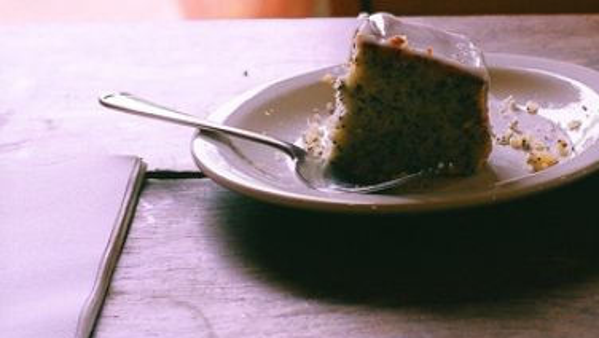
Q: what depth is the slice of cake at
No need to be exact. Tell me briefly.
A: The depth is 73 cm.
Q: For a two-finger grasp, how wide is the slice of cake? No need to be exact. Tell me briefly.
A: 6 cm, roughly.
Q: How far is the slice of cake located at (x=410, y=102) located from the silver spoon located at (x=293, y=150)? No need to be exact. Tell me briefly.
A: I'd say 5 cm.
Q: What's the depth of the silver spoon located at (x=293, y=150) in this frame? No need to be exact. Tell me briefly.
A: The depth is 75 cm.
